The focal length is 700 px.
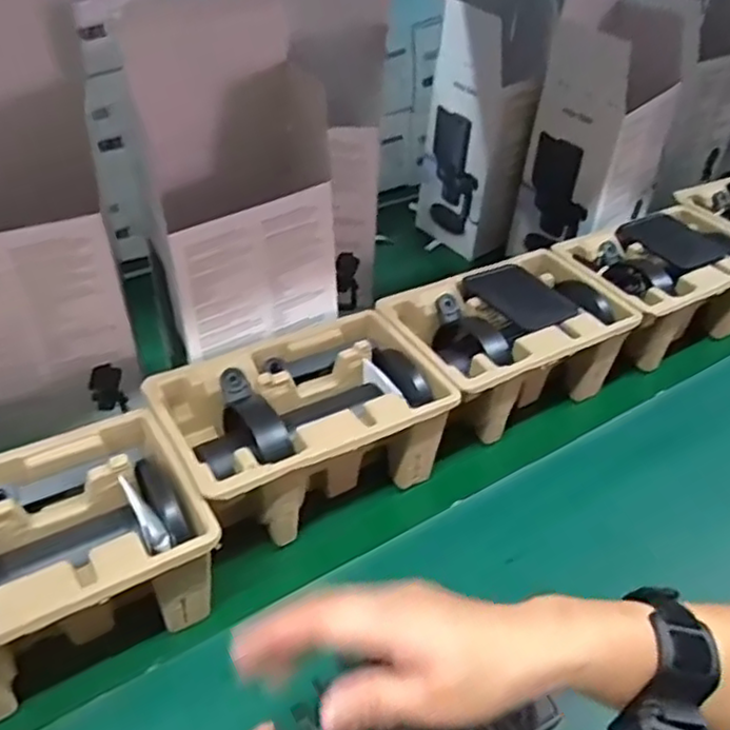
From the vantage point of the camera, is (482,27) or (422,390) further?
(482,27)

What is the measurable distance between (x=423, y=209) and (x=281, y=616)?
760 millimetres

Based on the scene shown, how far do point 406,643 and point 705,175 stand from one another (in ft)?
3.277

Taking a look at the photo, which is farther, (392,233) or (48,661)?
(392,233)

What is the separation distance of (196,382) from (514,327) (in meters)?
0.293

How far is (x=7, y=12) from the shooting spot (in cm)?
53.6

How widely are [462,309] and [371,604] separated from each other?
0.407 metres

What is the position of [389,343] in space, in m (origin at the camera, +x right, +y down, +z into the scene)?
(0.022, -0.019, 0.644)

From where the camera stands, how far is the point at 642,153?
0.832 metres

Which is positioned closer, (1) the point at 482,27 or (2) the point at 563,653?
(2) the point at 563,653

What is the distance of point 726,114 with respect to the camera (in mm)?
1033

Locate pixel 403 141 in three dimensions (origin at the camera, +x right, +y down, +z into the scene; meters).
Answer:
(0.059, -0.334, 1.055)

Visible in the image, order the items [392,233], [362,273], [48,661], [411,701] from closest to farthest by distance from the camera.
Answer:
[411,701] → [48,661] → [362,273] → [392,233]

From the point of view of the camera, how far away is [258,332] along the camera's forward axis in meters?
0.617

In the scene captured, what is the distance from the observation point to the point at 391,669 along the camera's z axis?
1.040ft

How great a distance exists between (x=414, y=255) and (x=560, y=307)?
29.3 cm

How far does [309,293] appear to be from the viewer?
634 millimetres

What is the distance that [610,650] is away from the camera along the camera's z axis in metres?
0.325

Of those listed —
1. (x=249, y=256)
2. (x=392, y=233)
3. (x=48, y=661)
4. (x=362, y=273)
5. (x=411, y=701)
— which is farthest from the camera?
(x=392, y=233)

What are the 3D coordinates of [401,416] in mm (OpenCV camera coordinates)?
(30, 41, 559)

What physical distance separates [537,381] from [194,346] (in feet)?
1.098

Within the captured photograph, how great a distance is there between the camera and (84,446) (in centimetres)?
53.4

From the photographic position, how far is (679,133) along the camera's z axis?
2.965ft
